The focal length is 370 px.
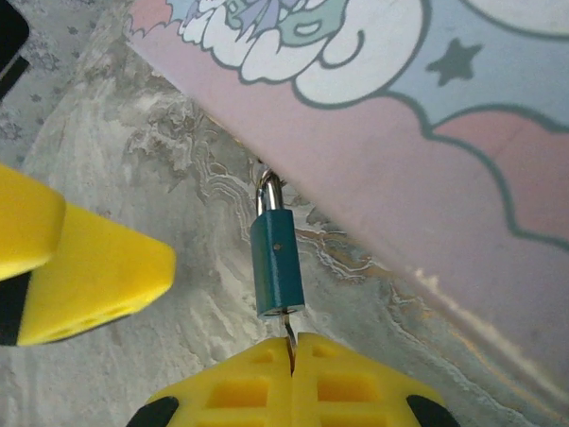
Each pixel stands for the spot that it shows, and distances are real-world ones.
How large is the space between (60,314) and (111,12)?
19.37 inches

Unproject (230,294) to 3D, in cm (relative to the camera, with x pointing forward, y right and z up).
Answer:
(15.7, -2.3, -3.4)

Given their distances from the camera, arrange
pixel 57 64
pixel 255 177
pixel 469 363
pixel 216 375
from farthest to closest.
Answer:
pixel 57 64, pixel 255 177, pixel 469 363, pixel 216 375

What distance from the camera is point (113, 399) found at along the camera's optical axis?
183 mm

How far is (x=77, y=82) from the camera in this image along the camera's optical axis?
46.0 centimetres

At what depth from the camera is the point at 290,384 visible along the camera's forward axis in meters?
0.07

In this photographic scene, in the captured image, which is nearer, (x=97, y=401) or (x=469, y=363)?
(x=469, y=363)

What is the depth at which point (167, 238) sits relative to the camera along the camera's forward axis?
203 millimetres

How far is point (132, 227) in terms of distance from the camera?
23.5cm

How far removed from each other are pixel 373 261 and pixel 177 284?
0.11 metres

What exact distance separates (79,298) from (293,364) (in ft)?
0.26

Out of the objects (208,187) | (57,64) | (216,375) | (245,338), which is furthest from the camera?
(57,64)

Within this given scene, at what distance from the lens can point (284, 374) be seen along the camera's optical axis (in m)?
0.07

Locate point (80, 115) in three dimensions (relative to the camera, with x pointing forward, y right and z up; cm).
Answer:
(39.7, -21.9, 10.5)

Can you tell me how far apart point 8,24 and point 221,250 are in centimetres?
11.7

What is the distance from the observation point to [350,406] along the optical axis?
0.06 meters

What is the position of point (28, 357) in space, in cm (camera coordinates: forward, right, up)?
(26.4, -18.4, -10.4)

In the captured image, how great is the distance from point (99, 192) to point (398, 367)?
262 millimetres

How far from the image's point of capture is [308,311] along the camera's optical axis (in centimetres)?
13.0

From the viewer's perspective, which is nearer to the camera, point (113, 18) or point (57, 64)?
point (113, 18)

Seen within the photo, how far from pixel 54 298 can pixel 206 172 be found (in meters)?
0.10

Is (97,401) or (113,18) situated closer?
(97,401)

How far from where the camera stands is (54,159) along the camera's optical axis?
404 millimetres
